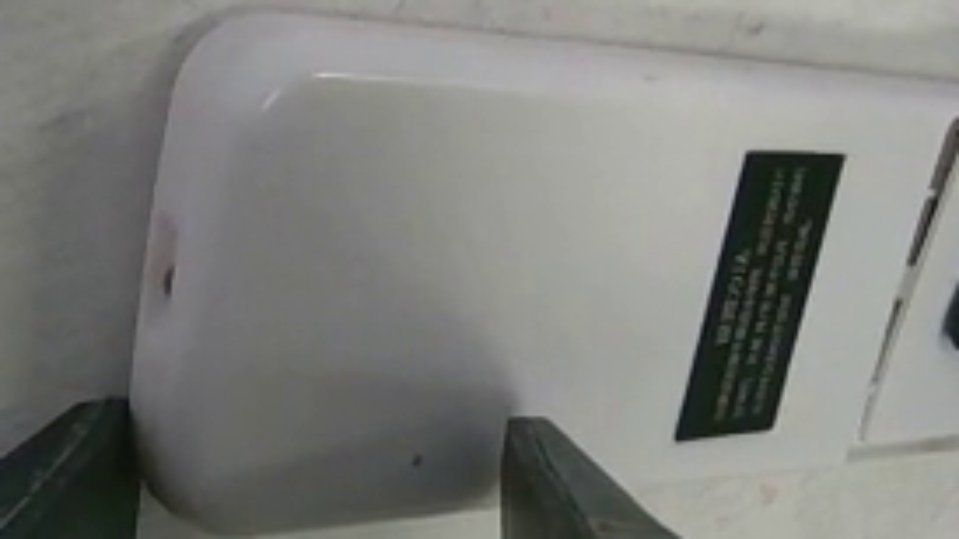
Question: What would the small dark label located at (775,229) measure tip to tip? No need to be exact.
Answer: 4 centimetres

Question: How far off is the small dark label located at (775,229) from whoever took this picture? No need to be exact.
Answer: 16 centimetres

